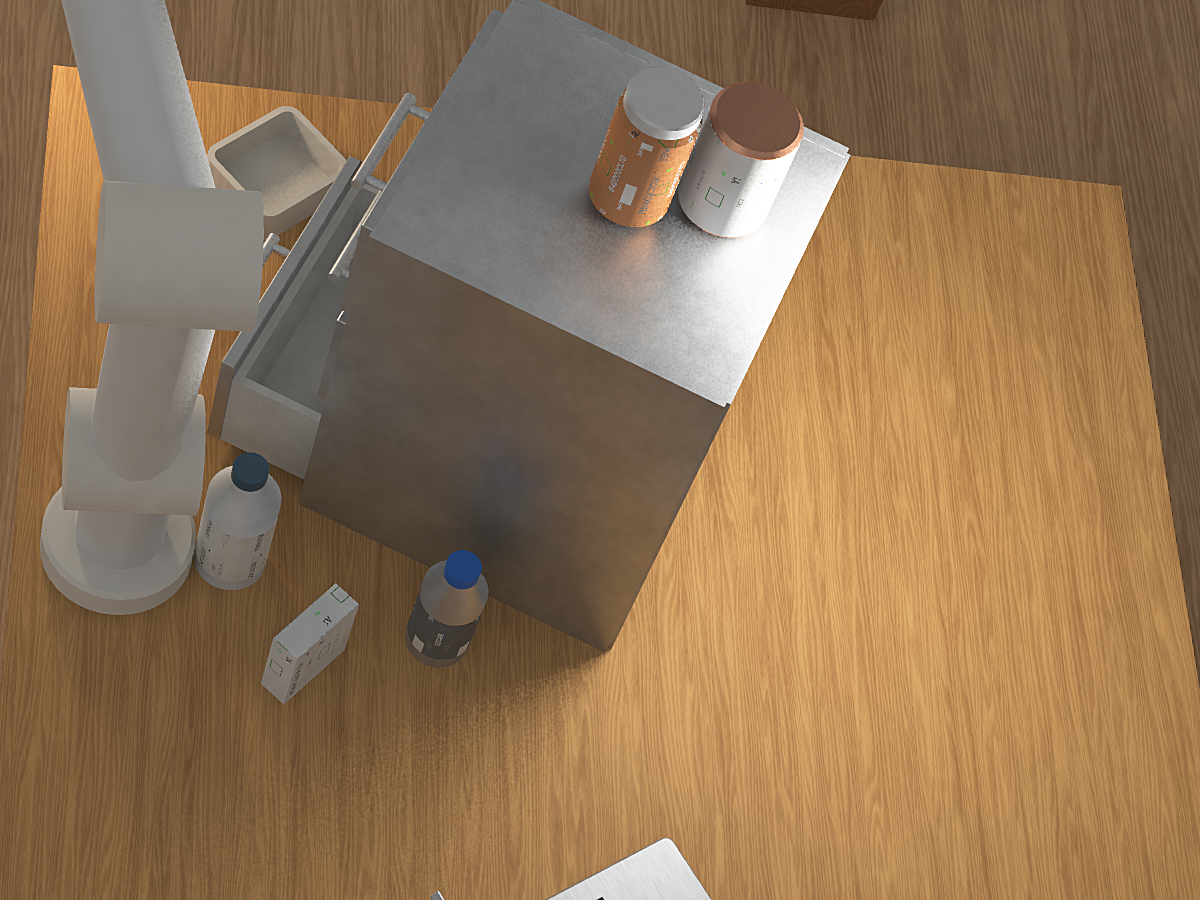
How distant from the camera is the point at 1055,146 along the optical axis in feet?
12.982

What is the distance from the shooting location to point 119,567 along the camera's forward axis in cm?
241.6

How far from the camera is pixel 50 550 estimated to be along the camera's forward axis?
7.920 ft

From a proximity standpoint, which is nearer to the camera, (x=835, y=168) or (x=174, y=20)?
(x=835, y=168)

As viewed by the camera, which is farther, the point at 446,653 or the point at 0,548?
the point at 0,548

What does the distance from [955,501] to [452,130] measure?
2.244 feet

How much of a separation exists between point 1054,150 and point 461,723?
179.0cm

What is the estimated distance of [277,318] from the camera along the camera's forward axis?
2.496 meters

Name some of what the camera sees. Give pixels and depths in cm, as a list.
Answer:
- box [309, 643]: 236.6 cm
- bottle [237, 523]: 238.0 cm

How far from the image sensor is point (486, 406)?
7.561 ft

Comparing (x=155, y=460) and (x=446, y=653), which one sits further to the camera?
(x=446, y=653)

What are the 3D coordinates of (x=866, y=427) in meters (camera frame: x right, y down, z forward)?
(0.250, -0.021, 2.709)

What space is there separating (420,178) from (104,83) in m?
0.277

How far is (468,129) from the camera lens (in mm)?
2268

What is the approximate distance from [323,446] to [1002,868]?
27.12 inches

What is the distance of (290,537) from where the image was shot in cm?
251.1

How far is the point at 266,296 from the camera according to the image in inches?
97.59

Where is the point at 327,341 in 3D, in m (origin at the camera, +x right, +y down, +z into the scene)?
(-0.246, -0.098, 2.608)
